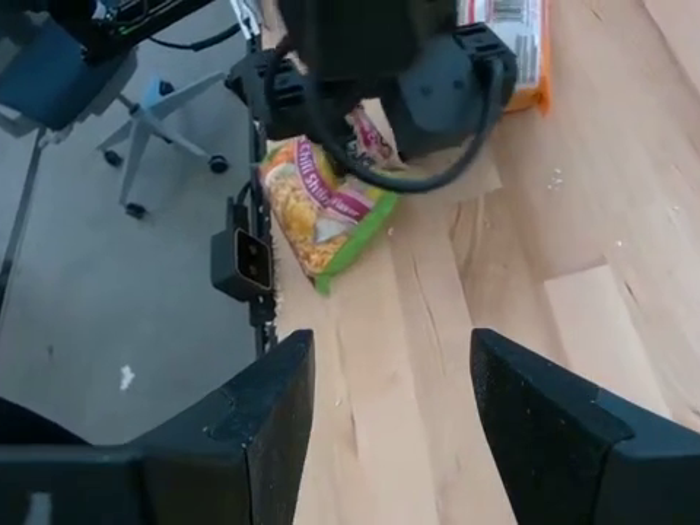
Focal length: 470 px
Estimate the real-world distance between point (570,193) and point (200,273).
Roughly 139.8cm
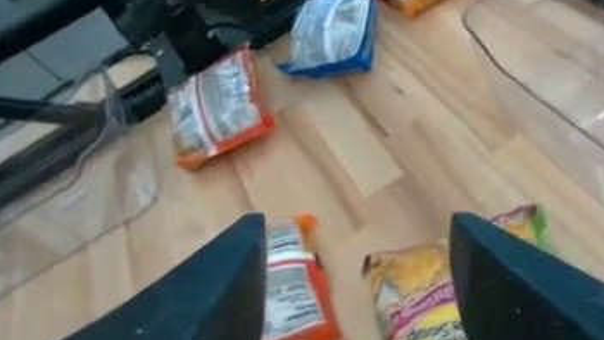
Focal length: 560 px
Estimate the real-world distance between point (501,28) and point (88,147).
Roughly 52.1cm
